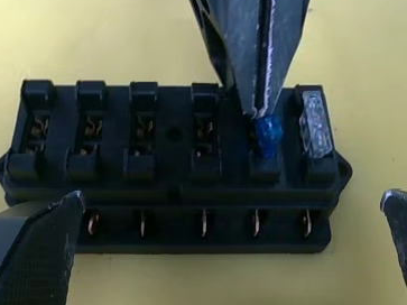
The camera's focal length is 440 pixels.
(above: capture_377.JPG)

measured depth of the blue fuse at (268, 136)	111 mm
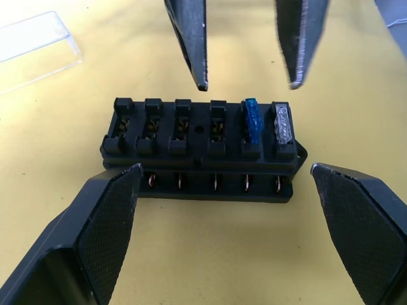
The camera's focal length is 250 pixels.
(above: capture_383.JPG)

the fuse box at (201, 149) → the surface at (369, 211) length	68 mm
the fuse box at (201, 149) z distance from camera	114 mm
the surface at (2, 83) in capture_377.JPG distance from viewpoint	160 mm
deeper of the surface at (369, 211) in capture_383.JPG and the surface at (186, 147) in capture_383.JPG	the surface at (186, 147) in capture_383.JPG
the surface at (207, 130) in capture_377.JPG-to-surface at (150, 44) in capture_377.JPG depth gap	48 mm
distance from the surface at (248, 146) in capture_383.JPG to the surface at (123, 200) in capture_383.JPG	58 mm
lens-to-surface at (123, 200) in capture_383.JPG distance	80 mm
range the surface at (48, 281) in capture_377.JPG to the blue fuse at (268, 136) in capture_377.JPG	62 mm
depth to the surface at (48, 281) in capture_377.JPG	80 mm
